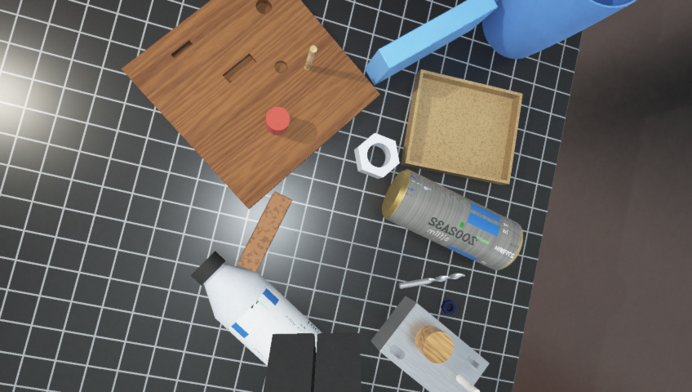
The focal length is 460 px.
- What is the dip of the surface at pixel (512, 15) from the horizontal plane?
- 88°
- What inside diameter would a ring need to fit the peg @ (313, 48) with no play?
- 6 mm
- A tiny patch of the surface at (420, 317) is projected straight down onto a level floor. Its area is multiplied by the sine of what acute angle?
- 90°
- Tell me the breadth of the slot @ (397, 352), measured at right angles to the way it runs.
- 9 mm
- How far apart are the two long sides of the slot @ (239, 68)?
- 10 mm
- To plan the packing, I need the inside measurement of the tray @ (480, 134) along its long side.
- 109 mm
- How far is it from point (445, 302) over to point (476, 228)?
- 91 mm
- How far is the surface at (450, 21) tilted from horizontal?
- 0°
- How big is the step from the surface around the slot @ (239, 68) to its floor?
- 6 mm
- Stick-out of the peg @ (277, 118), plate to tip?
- 26 mm
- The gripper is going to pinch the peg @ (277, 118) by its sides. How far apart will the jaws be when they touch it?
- 22 mm
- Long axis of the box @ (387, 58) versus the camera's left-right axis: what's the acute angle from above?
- 31°
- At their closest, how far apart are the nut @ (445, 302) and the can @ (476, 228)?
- 48 mm
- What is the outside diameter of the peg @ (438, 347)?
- 29 mm
